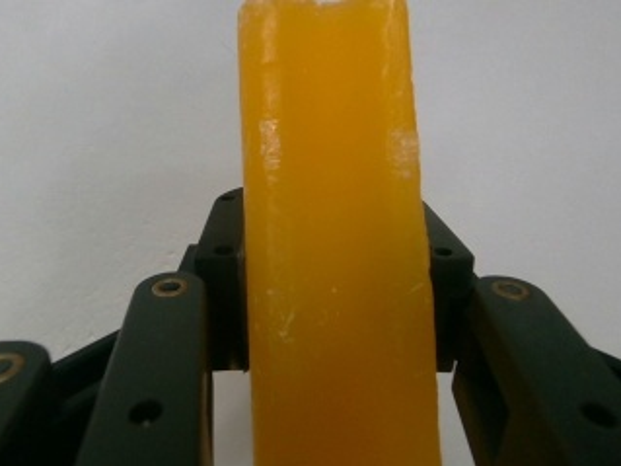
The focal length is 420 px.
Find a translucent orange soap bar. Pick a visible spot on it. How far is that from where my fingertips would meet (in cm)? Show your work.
Where the fingertips would meet: pixel (326, 241), depth ≈ 11.2 cm
Translucent orange soap bar: pixel (341, 322), depth ≈ 7.4 cm
Forward = object depth - fingertip depth = 7.4 - 11.2 = -3.8 cm
Right of the fingertips ≈ -0.1 cm
Down from the fingertips ≈ 1.4 cm
Distance = √(forward² + right² + down²) = √((-3.8)² + (-0.1)² + 1.4²) = 4.1 cm
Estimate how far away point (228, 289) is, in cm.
8.3
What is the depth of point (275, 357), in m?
0.074
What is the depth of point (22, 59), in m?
0.178
